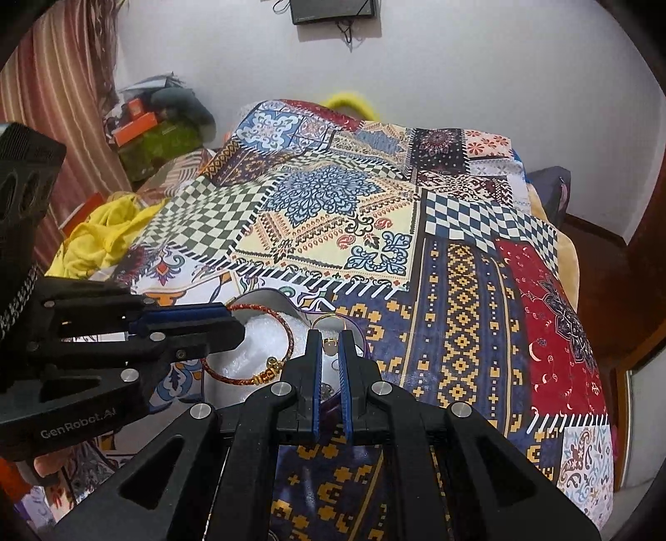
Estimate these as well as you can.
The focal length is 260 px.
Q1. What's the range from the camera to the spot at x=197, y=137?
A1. 143.1 centimeters

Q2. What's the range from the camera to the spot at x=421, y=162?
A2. 53.2 centimeters

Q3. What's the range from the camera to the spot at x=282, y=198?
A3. 28.1 centimeters

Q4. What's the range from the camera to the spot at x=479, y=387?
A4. 12.7 centimeters

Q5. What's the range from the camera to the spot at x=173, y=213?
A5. 37.4 centimeters

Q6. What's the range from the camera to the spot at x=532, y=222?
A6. 27.8 centimeters

